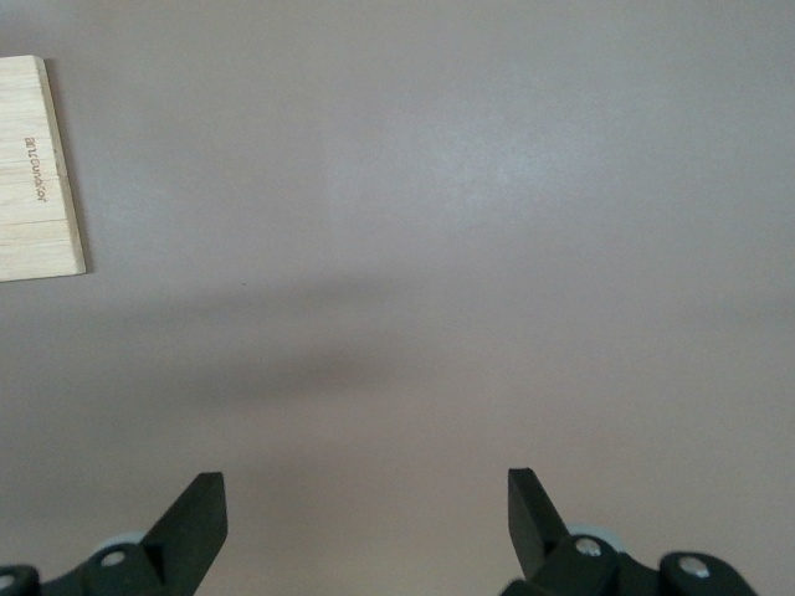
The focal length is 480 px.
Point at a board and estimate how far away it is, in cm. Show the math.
Pixel: (40, 236)
Opposite edges: (42, 60), (42, 277)
Size in pixels = 277 − 60 = 217 px
Real size ≈ 23.6 cm
Depth = focal length × real size / size in pixels = 480 × 23.6 / 217 = 52.2 cm
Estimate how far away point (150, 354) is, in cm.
58.3
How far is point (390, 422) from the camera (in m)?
0.59
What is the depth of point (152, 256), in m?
0.56
